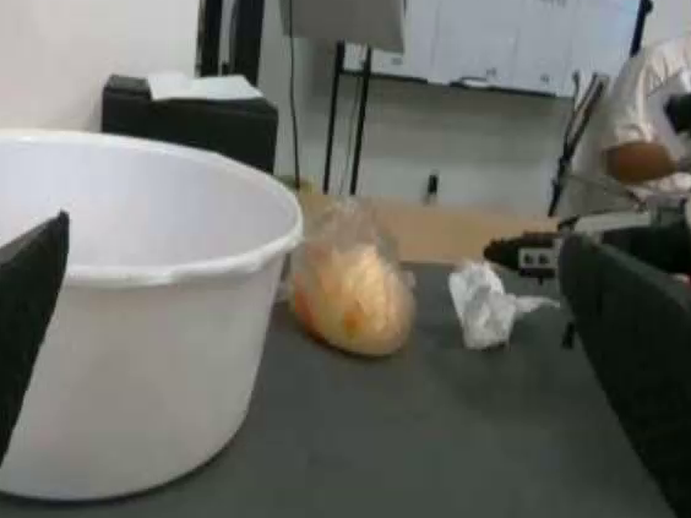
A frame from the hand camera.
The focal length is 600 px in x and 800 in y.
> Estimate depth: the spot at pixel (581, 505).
about 13.3in
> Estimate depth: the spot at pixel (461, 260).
about 26.8in
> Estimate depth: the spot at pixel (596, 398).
about 17.7in
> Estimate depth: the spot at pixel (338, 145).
about 121.6in
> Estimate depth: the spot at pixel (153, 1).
about 28.6in
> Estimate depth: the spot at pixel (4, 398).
about 3.6in
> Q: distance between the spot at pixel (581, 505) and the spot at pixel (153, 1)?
about 25.1in
